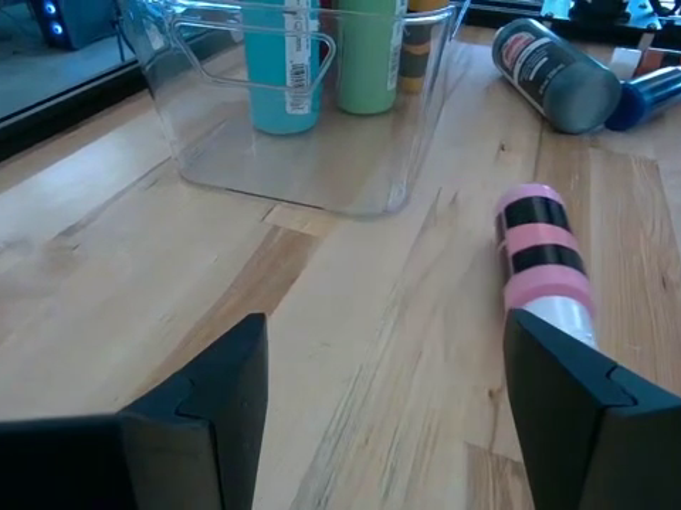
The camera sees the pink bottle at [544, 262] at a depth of 8 in.
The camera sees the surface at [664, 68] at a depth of 15 in.
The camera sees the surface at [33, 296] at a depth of 8 in.
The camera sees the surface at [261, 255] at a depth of 9 in.
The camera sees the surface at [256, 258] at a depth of 9 in.
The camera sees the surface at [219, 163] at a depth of 11 in.
